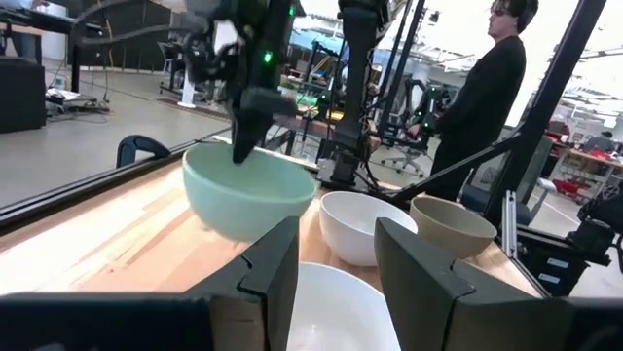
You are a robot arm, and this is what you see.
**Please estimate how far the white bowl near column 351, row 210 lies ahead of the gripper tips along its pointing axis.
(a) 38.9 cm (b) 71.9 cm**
(a) 38.9 cm

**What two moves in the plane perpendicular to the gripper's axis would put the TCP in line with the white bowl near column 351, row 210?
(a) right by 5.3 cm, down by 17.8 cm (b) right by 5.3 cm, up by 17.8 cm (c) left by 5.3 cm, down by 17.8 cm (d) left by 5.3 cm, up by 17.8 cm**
(a) right by 5.3 cm, down by 17.8 cm

